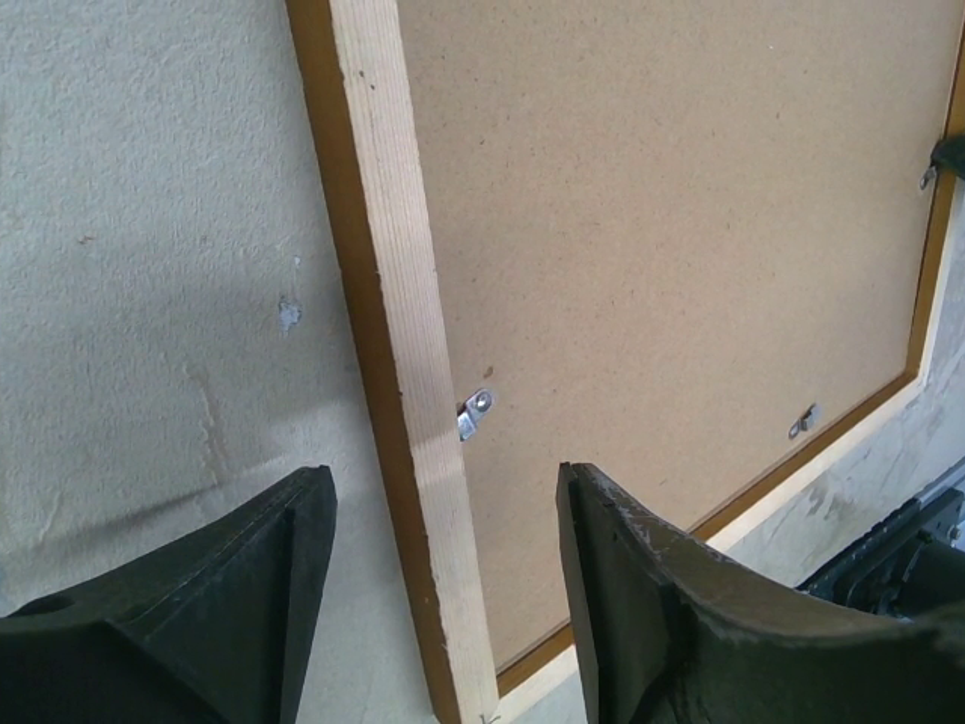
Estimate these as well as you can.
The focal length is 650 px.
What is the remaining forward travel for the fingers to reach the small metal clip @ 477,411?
About 3.2 centimetres
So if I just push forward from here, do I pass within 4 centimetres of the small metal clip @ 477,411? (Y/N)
Y
